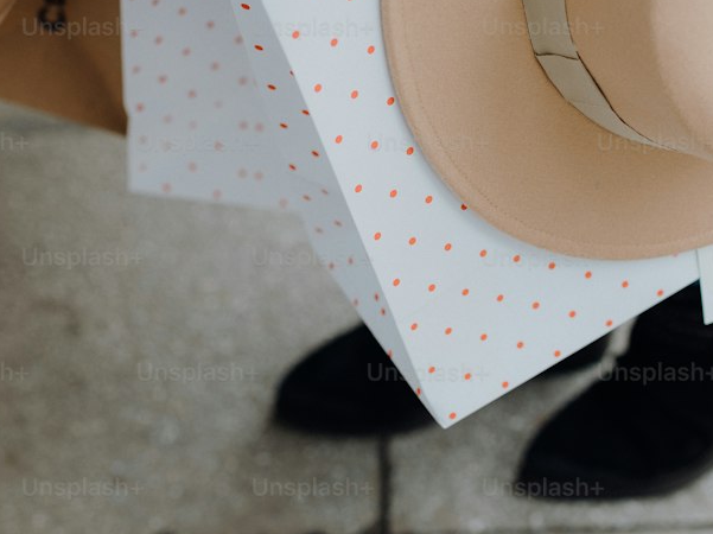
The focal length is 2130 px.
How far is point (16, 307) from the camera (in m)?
1.632
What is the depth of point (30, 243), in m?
1.674
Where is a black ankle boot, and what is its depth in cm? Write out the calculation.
Pixel: (368, 388)
Edge pixels: (278, 400), (598, 360)
Size in the image = √((598 − 278)² + (400 − 360)²) = 322 px
Physical size ≈ 23.1 cm
Depth = focal length × physical size ÷ size in the image = 2130 × 23.1 ÷ 322 = 152.8 cm
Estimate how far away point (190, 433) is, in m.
1.550
